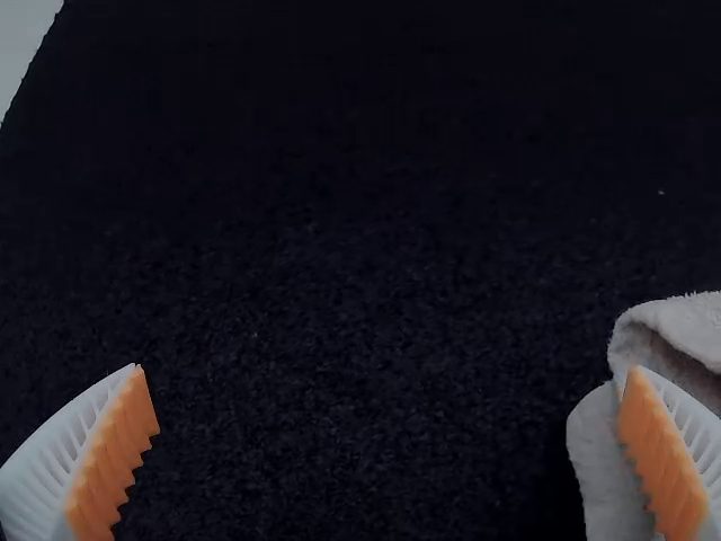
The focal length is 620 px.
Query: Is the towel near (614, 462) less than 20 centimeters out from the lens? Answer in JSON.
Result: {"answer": true}
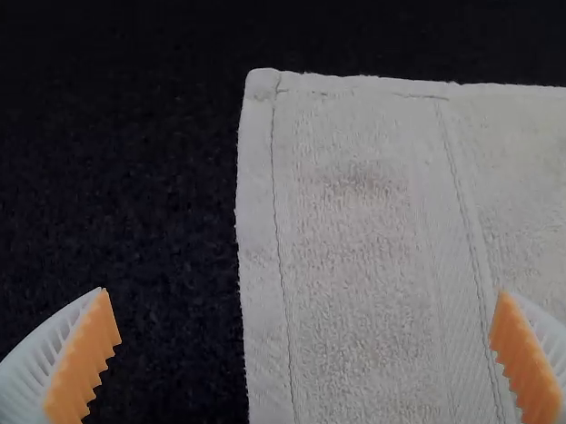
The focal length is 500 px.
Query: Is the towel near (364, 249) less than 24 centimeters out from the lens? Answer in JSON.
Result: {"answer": true}
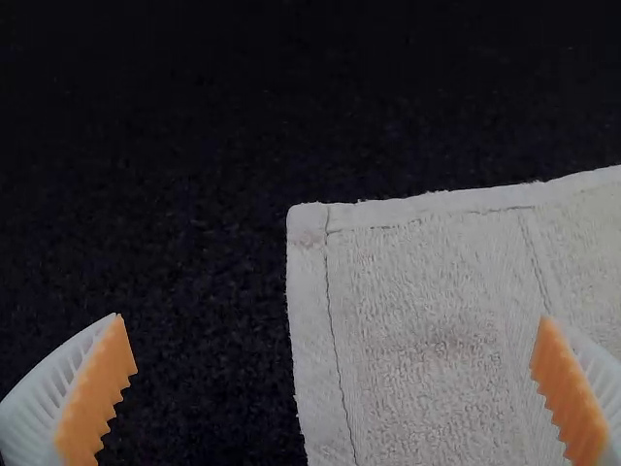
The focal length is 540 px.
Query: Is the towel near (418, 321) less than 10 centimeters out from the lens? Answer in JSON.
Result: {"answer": false}
